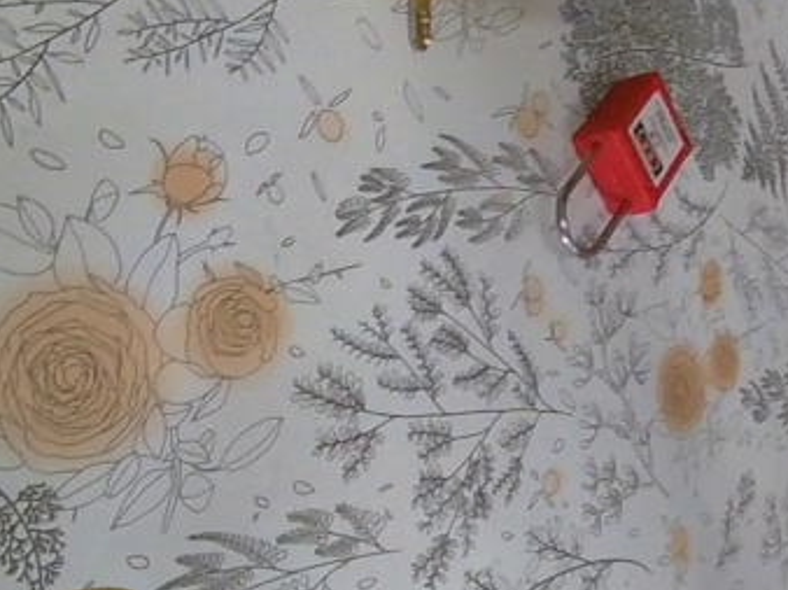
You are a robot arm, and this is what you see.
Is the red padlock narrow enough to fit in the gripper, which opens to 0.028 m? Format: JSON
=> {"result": false}
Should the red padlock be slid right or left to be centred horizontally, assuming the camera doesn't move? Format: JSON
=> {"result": "left"}
